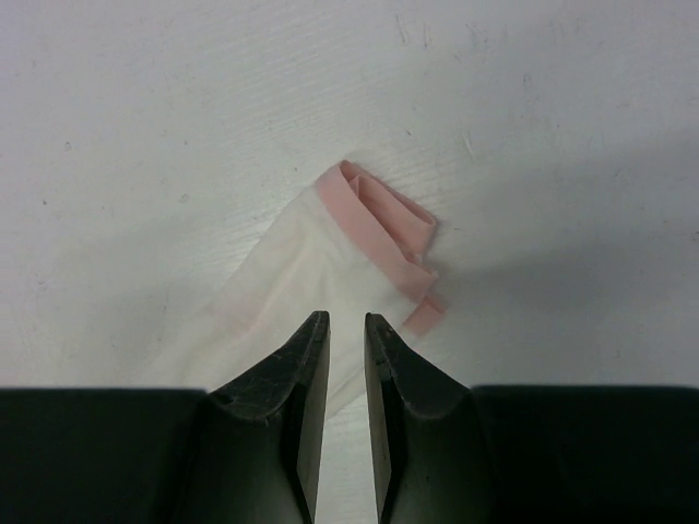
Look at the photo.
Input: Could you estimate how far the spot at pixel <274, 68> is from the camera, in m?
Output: 0.219
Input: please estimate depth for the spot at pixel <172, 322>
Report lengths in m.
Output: 0.248
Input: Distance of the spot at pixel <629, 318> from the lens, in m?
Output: 0.188
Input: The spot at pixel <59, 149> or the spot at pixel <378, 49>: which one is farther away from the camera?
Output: spot at pixel <59, 149>
